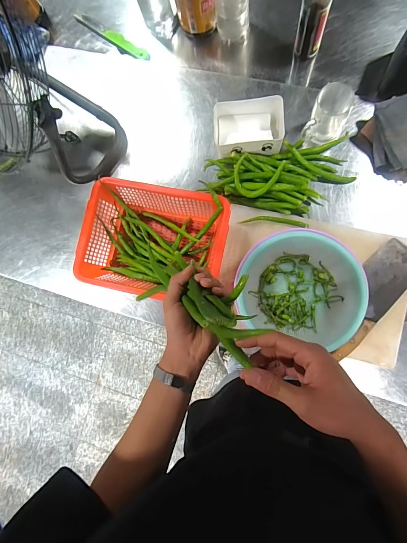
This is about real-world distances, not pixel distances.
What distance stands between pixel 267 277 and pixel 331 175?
298 mm

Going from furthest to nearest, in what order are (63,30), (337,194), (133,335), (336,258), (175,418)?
(133,335) > (63,30) > (337,194) > (336,258) > (175,418)

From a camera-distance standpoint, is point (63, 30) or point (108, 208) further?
point (63, 30)

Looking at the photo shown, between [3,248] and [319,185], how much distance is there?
889 millimetres

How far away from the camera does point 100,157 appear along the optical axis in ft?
2.77

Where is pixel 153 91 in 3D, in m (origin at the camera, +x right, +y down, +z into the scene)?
(-0.148, -0.535, 0.891)

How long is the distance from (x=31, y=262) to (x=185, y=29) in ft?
2.63

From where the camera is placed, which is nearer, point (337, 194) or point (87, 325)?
point (337, 194)

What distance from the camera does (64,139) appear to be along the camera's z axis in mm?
843

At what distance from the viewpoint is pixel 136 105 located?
0.93 meters

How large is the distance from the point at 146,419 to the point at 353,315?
0.45 m

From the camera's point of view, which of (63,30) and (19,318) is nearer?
(63,30)

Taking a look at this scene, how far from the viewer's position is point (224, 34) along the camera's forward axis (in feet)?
2.75

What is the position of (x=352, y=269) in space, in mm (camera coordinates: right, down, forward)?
(295, -4, 593)

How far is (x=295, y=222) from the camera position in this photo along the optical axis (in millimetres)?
712

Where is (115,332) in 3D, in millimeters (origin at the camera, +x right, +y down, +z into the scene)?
(-473, 328, 1607)

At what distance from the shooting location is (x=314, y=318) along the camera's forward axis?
0.67m

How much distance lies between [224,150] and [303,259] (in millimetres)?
326

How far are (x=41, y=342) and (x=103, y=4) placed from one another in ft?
5.09

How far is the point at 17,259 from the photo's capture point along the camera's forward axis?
2.822 feet

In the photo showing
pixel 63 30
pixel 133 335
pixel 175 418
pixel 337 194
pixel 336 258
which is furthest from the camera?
pixel 133 335

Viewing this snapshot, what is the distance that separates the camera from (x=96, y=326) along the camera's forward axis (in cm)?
163.7

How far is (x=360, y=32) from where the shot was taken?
2.622 feet
